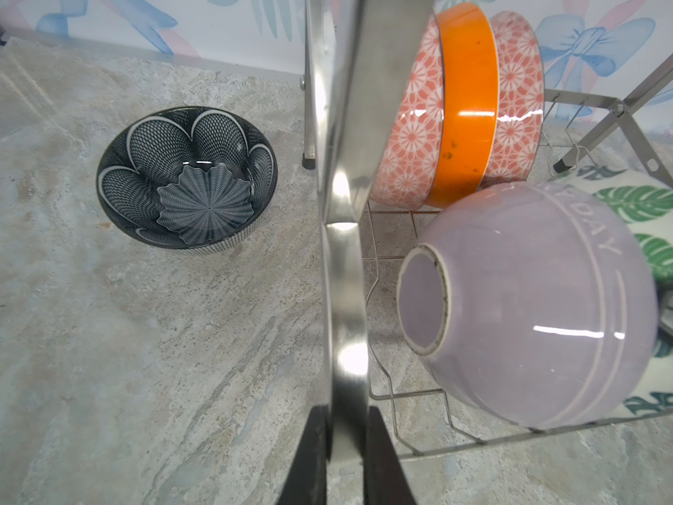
If the orange-outside bowl @ [468, 110] gets towed away from the middle of the image, which side goes first, right or left? right
If x were measured rightward from the left edge, which of the orange-outside bowl @ [468, 110] and the image centre would have the higher x, the object or the centre? the object
